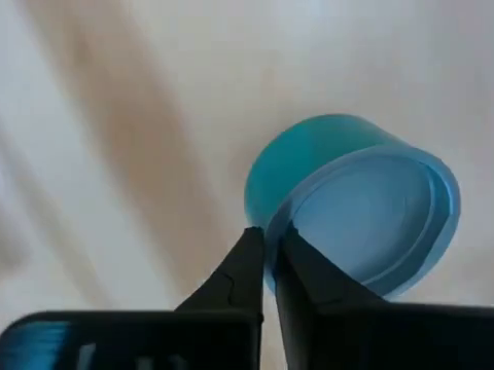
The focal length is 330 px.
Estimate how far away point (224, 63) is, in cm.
13.2
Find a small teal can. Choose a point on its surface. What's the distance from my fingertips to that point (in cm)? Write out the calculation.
Where the fingertips would meet: pixel (263, 242), depth ≈ 10.9 cm
Small teal can: pixel (341, 181), depth ≈ 13.2 cm
Forward = object depth − fingertip depth = 13.2 − 10.9 = 2.3 cm
Right of the fingertips ≈ 3.4 cm
Down from the fingertips ≈ -2.1 cm
Total distance = √(forward² + right² + down²) = √(2.3² + 3.4² + (-2.1)²) = 4.6 cm
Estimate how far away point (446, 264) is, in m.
0.17
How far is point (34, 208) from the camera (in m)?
0.15
